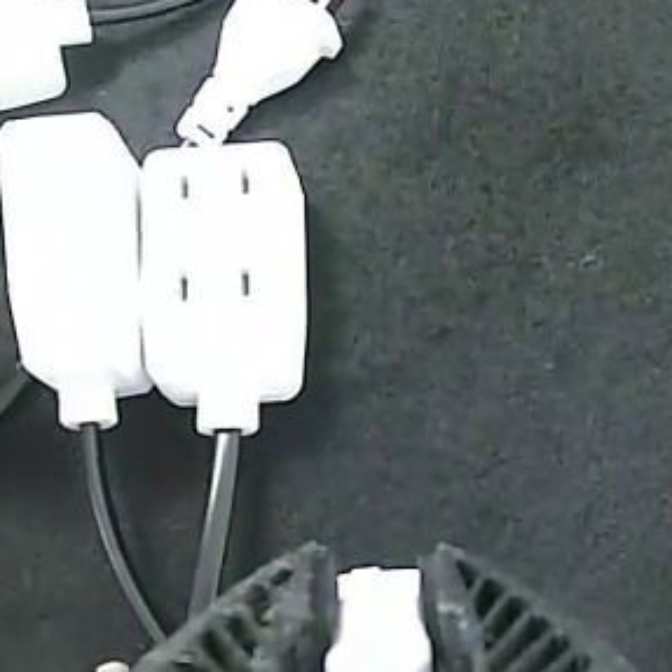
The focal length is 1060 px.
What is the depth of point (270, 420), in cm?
21.3
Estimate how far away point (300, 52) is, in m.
0.231
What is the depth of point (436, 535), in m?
0.205
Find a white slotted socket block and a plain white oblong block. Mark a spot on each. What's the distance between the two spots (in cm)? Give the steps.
White slotted socket block: at (221, 282), depth ≈ 20.1 cm
Plain white oblong block: at (71, 272), depth ≈ 19.3 cm
Difference across the image ≈ 2.5 cm
Depth difference = 20.1 − 19.3 = 0.8 cm
Straight-line distance = √(difference across the image² + depth difference²) = √(2.5² + 0.8²) = 2.6 cm
